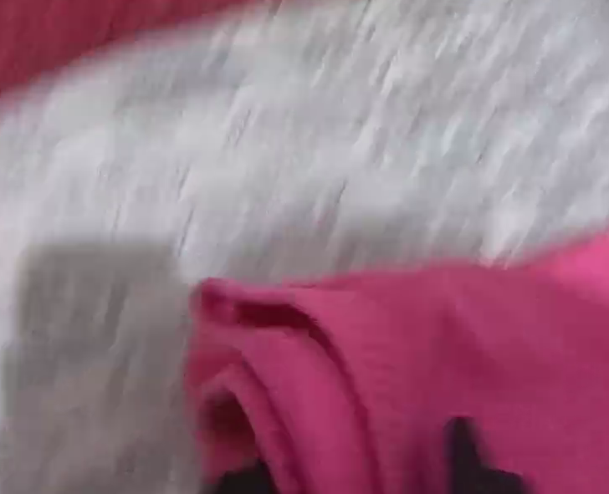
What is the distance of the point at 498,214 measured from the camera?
30.9 centimetres

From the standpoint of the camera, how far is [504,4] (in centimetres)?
45.3

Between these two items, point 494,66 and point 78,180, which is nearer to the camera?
point 78,180

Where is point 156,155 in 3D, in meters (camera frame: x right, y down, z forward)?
(-0.091, -0.057, 0.305)

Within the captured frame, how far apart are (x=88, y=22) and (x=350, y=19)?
8.37 inches

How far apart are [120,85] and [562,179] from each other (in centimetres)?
31.6

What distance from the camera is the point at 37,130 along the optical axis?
304 mm

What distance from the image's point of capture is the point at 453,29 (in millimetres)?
415

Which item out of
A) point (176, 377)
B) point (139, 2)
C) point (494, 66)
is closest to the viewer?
point (176, 377)

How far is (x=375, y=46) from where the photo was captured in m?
0.389

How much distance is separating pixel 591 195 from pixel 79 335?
34.1 cm

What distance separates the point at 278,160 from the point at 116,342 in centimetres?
14.5

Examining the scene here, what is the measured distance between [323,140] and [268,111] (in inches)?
1.68

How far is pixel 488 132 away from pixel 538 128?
48 millimetres

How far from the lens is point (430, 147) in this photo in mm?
336

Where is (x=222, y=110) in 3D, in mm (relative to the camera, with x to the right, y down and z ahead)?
(-55, -90, 331)

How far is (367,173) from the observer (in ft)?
1.038

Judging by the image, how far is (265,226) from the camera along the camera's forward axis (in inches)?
11.29

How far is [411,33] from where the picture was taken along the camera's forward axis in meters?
0.404

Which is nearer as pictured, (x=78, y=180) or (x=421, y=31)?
(x=78, y=180)

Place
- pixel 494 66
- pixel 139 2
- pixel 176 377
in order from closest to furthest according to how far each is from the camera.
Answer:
1. pixel 176 377
2. pixel 139 2
3. pixel 494 66

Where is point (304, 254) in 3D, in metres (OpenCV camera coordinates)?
(0.000, 0.004, 0.280)

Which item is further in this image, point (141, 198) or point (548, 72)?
point (548, 72)
